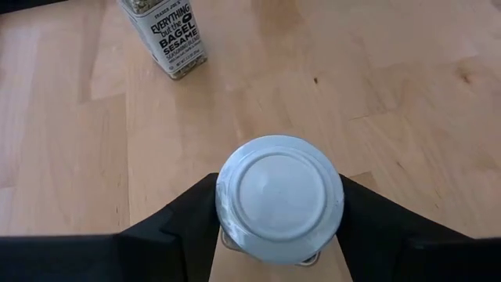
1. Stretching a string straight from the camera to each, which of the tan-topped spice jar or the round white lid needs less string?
the round white lid
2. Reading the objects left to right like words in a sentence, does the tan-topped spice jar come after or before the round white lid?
before
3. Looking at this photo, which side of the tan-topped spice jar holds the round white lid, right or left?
right
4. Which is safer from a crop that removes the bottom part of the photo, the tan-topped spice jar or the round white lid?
the tan-topped spice jar
